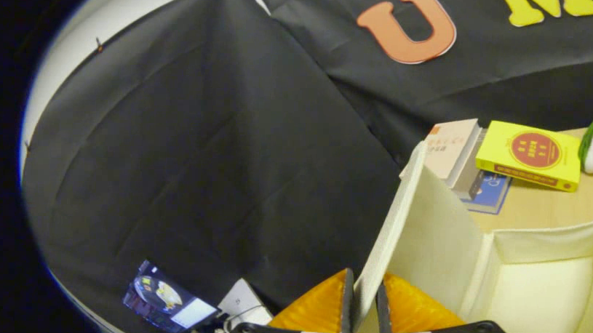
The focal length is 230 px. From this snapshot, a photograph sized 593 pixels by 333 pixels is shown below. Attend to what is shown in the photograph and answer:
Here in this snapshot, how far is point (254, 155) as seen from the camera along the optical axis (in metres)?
0.862

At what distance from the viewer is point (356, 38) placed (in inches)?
30.65

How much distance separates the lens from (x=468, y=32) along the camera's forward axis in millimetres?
465

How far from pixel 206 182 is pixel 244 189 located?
0.153m

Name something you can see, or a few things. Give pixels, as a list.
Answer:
- lit phone screen [164, 302]
- storage box [546, 294]

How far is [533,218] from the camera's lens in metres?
0.290

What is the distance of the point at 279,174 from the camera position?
0.886 m

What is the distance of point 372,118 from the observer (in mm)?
973

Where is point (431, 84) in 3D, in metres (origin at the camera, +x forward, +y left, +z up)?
(0.692, -0.462, 0.348)

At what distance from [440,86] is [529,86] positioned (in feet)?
1.079

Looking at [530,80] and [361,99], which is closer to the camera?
[530,80]

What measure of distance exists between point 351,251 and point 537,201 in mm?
790

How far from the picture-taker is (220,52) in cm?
79.5

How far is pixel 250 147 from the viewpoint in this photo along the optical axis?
85.8 cm

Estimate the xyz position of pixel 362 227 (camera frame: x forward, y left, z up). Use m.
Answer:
(0.962, -0.277, -0.305)

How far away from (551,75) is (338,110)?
0.826m

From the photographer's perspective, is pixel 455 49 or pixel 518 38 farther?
pixel 455 49
